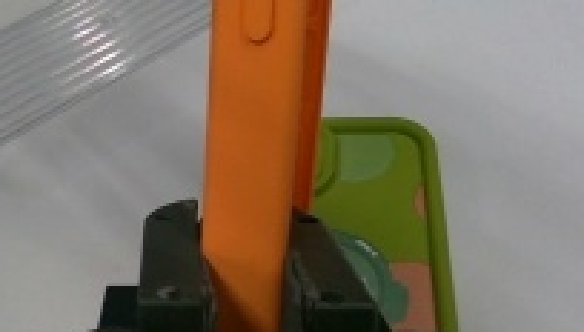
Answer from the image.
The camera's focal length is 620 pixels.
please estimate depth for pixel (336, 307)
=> Seen from the camera, pixel (336, 307) lies at a depth of 7.3 centimetres.
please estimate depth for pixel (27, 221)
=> Seen from the camera, pixel (27, 221) lies at a depth of 23.0 centimetres.
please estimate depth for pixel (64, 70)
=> Seen from the camera, pixel (64, 70) lies at a depth of 30.3 centimetres.
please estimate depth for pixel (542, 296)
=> Seen from the camera, pixel (542, 296) lies at a depth of 20.1 centimetres.
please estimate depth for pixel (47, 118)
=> Seen from the camera, pixel (47, 118) lies at a depth of 27.5 centimetres.
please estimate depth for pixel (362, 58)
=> Seen from the camera, pixel (362, 58) lies at a depth of 29.3 centimetres.
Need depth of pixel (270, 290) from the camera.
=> The distance between the lens and pixel (270, 290) is 8.1 centimetres.
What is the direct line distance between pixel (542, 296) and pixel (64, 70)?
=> The estimated distance from pixel (64, 70) to pixel (542, 296) is 23.1 centimetres.
